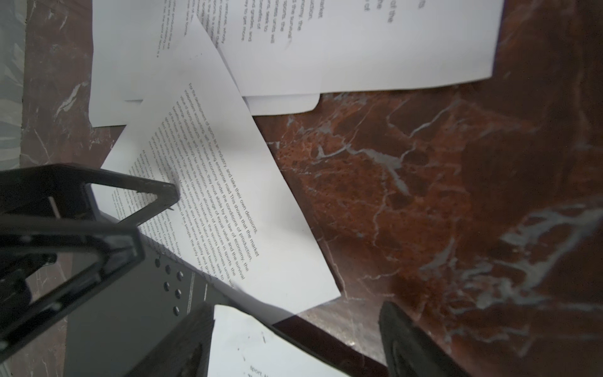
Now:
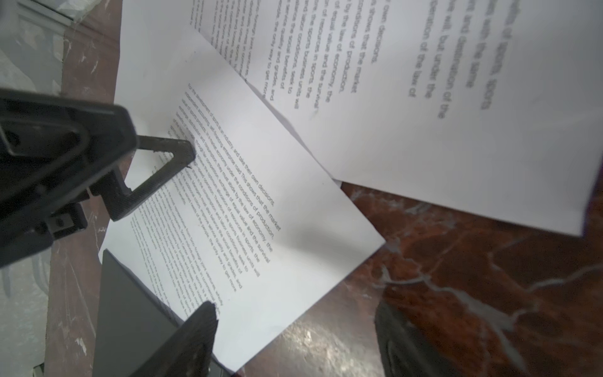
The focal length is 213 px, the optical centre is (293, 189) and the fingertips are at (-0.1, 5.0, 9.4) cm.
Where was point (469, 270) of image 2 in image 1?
[376, 133]
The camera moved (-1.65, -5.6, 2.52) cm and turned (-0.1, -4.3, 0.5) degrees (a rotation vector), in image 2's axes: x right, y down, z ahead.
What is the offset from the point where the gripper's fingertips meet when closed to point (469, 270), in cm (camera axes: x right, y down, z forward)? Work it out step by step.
In image 1: (376, 133)
Lens distortion: small
Corrected for the turn = (376, 133) rotated by (0.1, 4.3, -0.5) degrees = (395, 130)
Parallax in y = 130 - 270 = -140 px
Pixels from centre = 130 - 189 = -59 px
Depth = (focal length * move down - pixels from centre * move ahead) / parallax = (213 * (-5.6) - (-59) * 2.52) / (-140) = (-1192.8 - (-148.68)) / (-140) = -1044.12 / (-140) = 7.5 cm
Right of the camera ≈ 6.3 cm
Down from the camera ≈ 2.6 cm
From the fingertips = (right, down, depth) - fingertips = (6.3, 2.6, 7.5) - (-0.1, 5.0, 9.4) = (6.4, -2.4, -1.9) cm
Between the fingers? no
